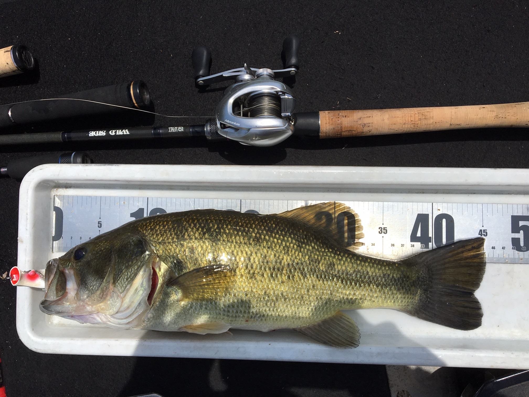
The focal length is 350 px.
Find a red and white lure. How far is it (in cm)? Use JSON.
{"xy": [27, 278], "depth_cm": 35.2}
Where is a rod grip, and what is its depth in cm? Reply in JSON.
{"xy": [35, 161], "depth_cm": 42.0}
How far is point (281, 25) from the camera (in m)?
0.47
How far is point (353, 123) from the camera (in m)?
0.40
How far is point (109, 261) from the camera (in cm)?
30.4
